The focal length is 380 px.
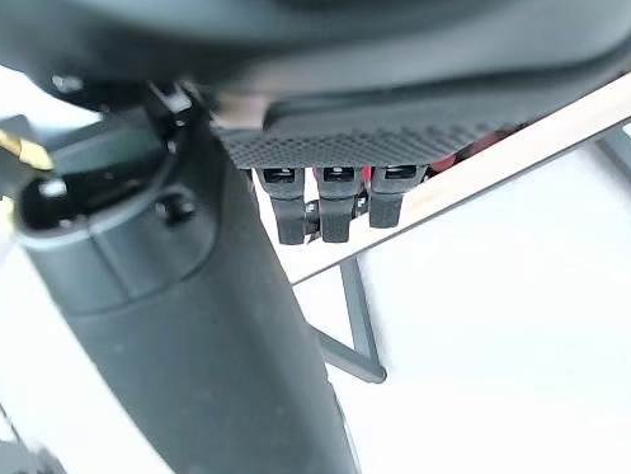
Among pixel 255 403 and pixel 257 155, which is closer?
pixel 255 403

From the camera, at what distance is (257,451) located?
0.06 metres

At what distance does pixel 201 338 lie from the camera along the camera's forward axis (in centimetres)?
5.3

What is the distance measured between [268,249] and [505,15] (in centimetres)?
4.2

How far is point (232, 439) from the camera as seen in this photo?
59 millimetres

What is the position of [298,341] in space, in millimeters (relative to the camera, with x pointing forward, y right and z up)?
(63, -3, -18)

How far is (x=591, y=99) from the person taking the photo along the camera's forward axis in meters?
0.18

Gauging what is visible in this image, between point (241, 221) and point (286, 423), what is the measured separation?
0.03m

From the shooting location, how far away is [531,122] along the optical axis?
0.20 meters

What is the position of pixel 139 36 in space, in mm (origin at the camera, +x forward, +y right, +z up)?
(42, -19, 21)

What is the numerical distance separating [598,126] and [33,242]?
9.03 inches

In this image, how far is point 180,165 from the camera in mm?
50

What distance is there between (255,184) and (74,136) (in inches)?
4.05

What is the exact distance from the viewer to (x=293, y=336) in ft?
0.21

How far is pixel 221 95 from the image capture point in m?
0.05

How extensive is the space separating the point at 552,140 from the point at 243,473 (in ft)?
0.68

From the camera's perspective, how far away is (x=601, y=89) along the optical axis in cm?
18.2

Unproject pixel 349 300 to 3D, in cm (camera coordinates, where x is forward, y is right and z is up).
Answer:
(67.4, 5.8, -11.3)

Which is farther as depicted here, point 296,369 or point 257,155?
point 257,155

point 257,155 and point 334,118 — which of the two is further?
point 257,155

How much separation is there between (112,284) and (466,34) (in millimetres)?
51
